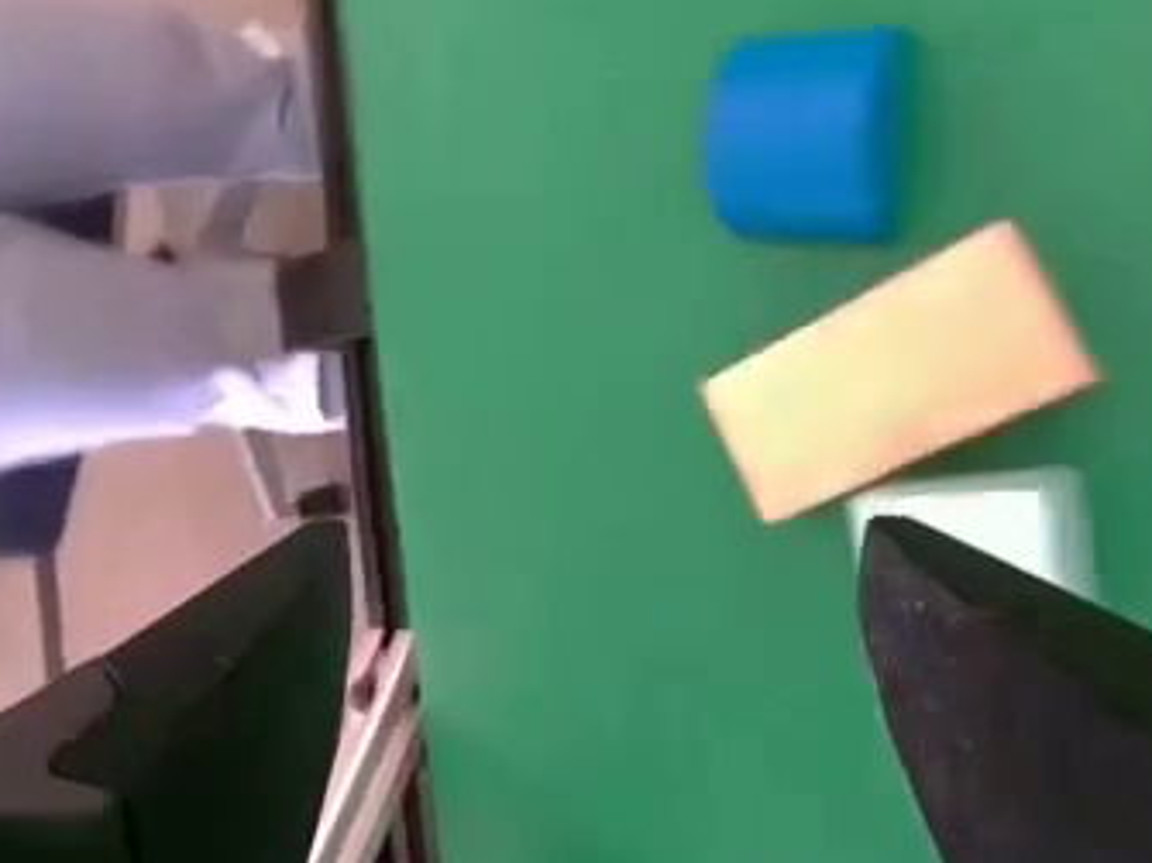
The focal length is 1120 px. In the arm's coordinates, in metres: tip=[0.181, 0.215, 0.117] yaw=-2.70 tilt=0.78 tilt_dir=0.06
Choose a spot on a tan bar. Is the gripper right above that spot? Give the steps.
Tan bar: pixel (899, 369)
Spot straight below the gripper: (993, 441)
Gap right in the picture ≈ -0.016 m
Gap up in the picture ≈ 0.011 m
Picture right, in the arm's axes = (cos(yaw), sin(yaw)) = (cos(-2.70), sin(-2.70)) = (-0.904, -0.427)
Picture up, in the arm's axes = (-sin(yaw), cos(yaw)) = (0.427, -0.904)
Move = gap right × picture right + gap up × picture up = -0.016 × (-0.904, -0.427) + 0.011 × (0.427, -0.904) = (0.019, -0.003) m
New position = tip + move = (0.181, 0.215) + (0.019, -0.003) = (0.200, 0.212) m
Distance to move = √(0.019² + (-0.003)²) = 0.019 m
Lined up (within 0.02 m)? 0.019 < 0.02, so yes
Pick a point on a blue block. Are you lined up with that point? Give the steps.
Blue block: pixel (813, 128)
Spot straight below the gripper: (993, 441)
Gap right in the picture ≈ -0.030 m
Gap up in the picture ≈ 0.054 m
Picture right, in the arm's axes = (cos(yaw), sin(yaw)) = (cos(-2.70), sin(-2.70)) = (-0.904, -0.427)
Picture up, in the arm's axes = (-sin(yaw), cos(yaw)) = (0.427, -0.904)
Move = gap right × picture right + gap up × picture up = -0.030 × (-0.904, -0.427) + 0.054 × (0.427, -0.904) = (0.050, -0.036) m
New position = tip + move = (0.181, 0.215) + (0.050, -0.036) = (0.231, 0.179) m
Distance to move = √(0.050² + (-0.036)²) = 0.062 m
Lined up (within 0.02 m)? 0.062 ≥ 0.02, so no
